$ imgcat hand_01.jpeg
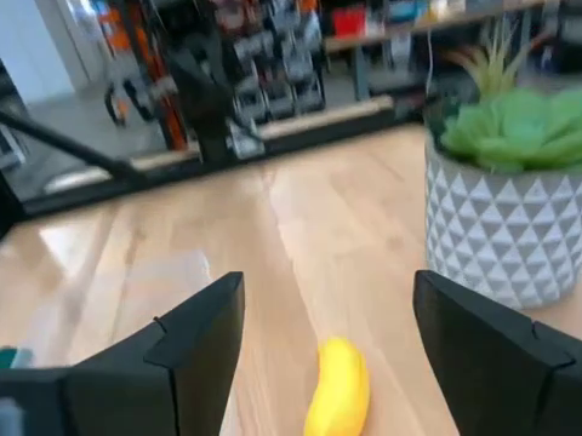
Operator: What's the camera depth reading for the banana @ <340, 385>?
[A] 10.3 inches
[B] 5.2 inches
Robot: A
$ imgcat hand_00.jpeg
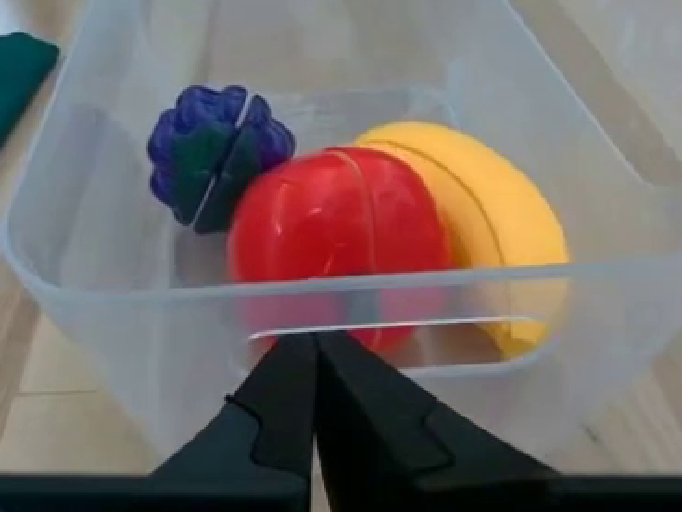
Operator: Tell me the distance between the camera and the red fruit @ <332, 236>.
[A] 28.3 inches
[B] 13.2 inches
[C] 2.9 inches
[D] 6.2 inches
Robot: D
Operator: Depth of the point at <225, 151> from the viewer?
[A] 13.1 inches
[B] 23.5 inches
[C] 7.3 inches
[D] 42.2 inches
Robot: C
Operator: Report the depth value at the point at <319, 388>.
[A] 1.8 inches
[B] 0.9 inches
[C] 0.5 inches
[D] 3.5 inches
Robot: D
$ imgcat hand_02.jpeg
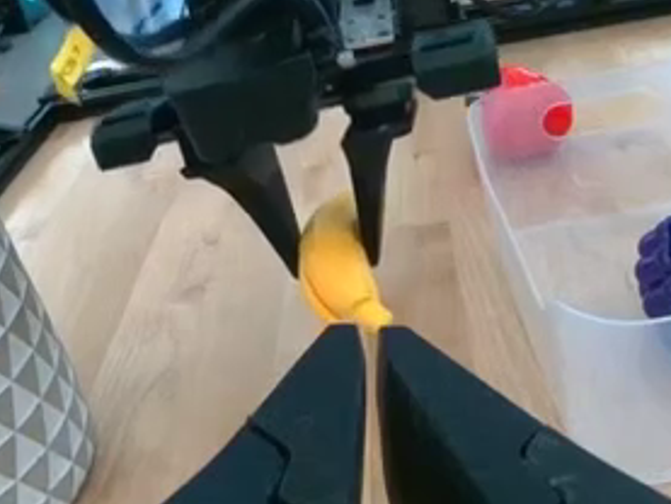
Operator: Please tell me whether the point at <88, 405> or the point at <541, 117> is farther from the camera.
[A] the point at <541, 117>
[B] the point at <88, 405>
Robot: A
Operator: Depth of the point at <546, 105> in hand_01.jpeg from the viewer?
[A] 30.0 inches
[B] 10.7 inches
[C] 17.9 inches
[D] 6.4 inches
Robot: B
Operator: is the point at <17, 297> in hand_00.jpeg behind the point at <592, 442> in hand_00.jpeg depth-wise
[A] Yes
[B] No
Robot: A
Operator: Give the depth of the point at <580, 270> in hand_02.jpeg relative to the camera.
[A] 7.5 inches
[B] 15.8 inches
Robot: B
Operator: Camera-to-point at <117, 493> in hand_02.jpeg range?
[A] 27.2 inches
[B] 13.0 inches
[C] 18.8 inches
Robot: B
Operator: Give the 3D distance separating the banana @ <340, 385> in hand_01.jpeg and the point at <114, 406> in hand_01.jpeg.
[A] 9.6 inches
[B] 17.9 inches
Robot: A
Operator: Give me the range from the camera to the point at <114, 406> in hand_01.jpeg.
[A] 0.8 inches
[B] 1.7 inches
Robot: B
